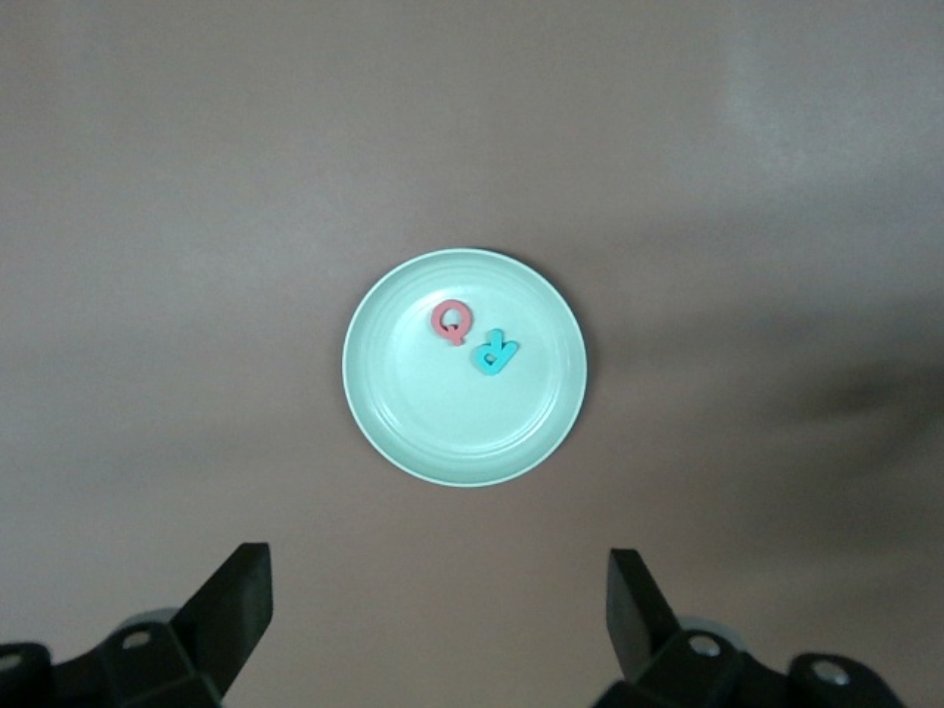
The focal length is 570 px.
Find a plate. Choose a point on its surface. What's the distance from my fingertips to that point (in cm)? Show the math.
Where the fingertips would meet: at (440, 576), depth ≈ 16.4 cm
Plate: at (463, 365), depth ≈ 48.6 cm
Ahead = object depth - fingertip depth = 48.6 - 16.4 = 32.2 cm
Right of the fingertips ≈ 0.0 cm
Down from the fingertips ≈ -5.8 cm
Total distance = √(ahead² + right² + down²) = √(32.2² + 0.0² + (-5.8)²) = 32.7 cm
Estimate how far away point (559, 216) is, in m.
0.462
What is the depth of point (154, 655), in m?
0.100
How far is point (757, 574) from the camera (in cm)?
51.7
